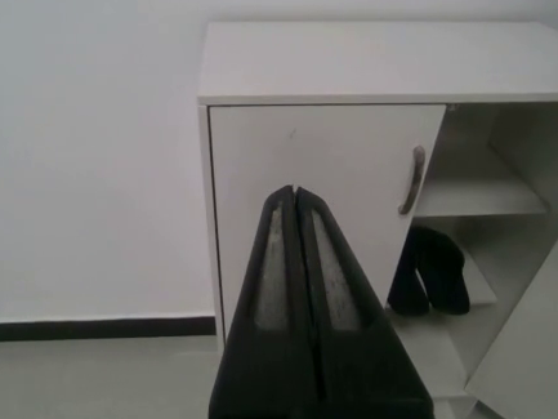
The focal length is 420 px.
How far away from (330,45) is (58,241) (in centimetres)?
67.2

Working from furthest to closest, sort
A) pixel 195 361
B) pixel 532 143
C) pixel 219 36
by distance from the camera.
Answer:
1. pixel 195 361
2. pixel 532 143
3. pixel 219 36

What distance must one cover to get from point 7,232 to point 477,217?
37.04 inches

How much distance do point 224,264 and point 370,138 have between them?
23.7cm

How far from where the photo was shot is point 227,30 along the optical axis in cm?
58.9

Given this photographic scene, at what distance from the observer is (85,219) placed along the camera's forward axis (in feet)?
2.719

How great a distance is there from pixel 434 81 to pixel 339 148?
0.393ft

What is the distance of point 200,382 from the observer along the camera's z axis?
3.260 ft

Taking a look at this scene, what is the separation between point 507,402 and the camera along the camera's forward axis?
80.0 centimetres

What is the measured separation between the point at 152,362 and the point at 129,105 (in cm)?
64.5

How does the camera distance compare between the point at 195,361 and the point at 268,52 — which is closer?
the point at 268,52

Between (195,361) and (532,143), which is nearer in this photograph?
(532,143)

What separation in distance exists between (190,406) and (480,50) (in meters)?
0.894

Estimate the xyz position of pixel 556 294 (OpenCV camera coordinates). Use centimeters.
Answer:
(41.4, 12.8, 64.5)

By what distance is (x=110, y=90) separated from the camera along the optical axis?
67.6cm

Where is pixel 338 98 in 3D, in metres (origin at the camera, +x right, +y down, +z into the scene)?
(0.057, -0.108, 0.420)

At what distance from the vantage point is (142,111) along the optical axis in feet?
2.307

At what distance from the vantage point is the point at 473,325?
0.855 m

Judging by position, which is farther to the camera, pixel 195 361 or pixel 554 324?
pixel 195 361

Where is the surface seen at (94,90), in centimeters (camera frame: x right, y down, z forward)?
(-29.9, -19.2, 67.3)

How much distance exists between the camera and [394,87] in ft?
1.431

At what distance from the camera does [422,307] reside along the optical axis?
74.0 centimetres

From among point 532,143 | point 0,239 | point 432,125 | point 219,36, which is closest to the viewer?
point 432,125
